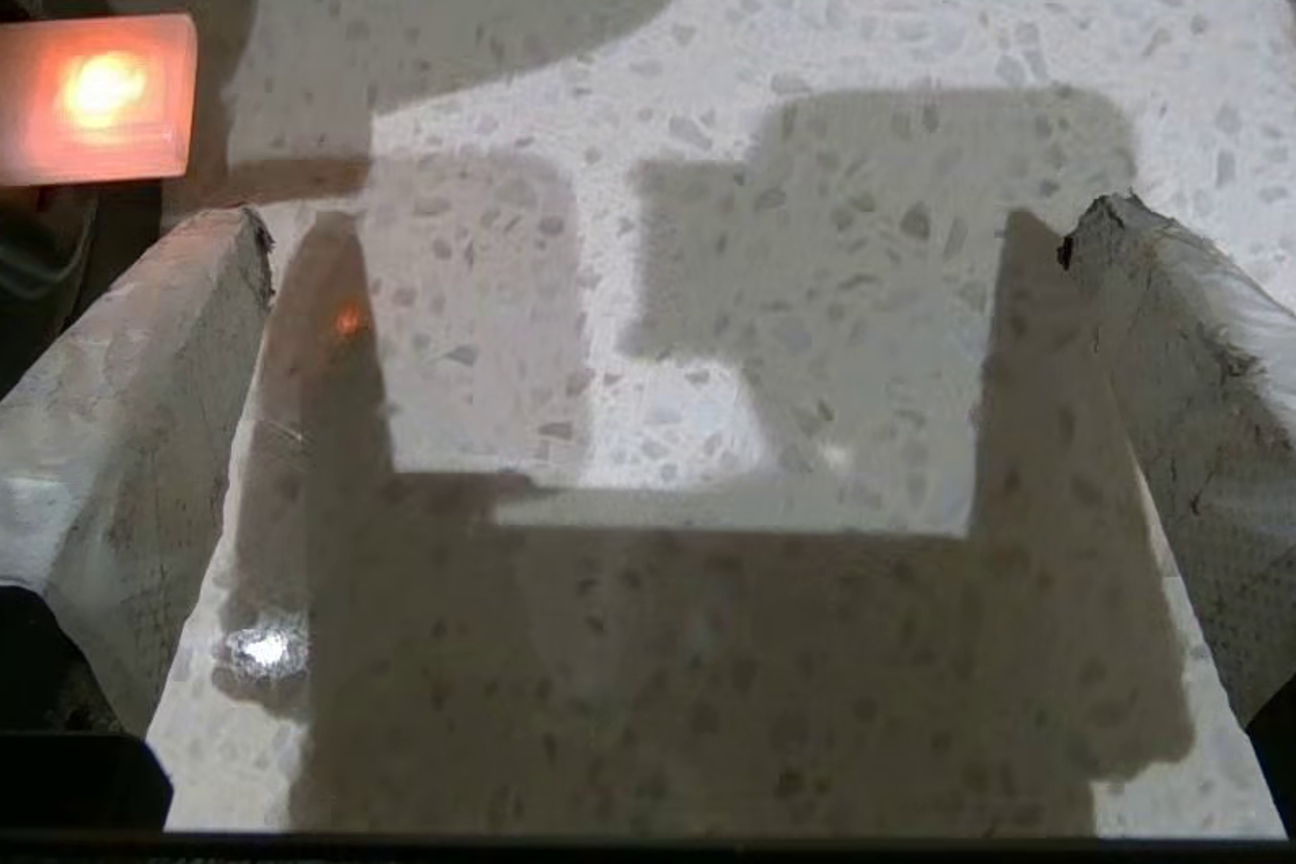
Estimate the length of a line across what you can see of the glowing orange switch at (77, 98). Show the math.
Real size ≈ 1.8 cm
Edges: (73, 20), (82, 181)
Size in pixels = √((82 − 73)² + (181 − 20)²) = 161 px
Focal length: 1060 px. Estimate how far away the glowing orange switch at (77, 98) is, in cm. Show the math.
Distance = focal length × real size / size in pixels = 1060 × 1.8 / 161 = 11.9 cm
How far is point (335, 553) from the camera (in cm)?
13.6
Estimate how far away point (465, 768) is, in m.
0.13
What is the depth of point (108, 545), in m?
0.08
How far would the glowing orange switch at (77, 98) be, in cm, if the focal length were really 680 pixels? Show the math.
Distance = focal length × real size / size in pixels = 680 × 1.8 / 161 = 7.6 cm
